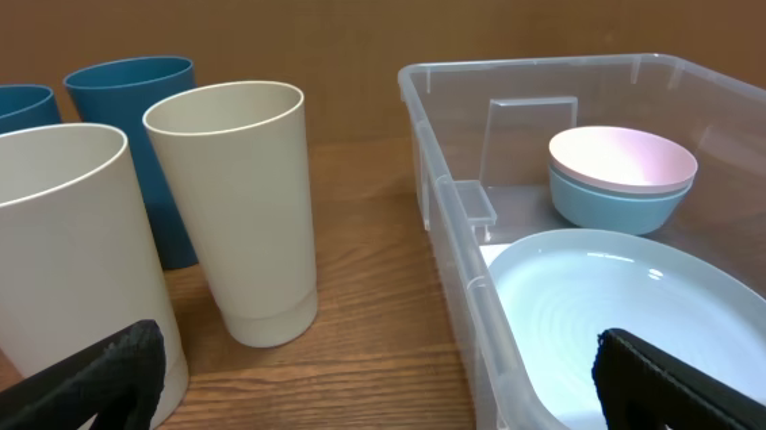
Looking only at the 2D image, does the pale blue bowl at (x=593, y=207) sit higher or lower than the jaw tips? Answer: Higher.
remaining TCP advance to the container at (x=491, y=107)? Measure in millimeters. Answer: 364 millimeters.
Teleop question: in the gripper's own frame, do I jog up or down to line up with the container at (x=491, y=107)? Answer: Down.
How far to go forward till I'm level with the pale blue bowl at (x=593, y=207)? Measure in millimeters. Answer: 256 millimeters.
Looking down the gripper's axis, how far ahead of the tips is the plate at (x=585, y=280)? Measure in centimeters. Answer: 19.1 centimeters.
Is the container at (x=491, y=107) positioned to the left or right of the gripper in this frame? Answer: Right.
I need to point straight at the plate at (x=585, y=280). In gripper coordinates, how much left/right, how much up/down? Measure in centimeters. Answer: 15.0 centimeters to the right, 13.2 centimeters down.
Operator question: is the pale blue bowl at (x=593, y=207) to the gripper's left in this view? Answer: No.
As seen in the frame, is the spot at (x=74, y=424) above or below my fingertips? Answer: Below.
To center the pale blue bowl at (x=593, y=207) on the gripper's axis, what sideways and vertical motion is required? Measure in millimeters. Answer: 177 millimeters to the right, 106 millimeters down.
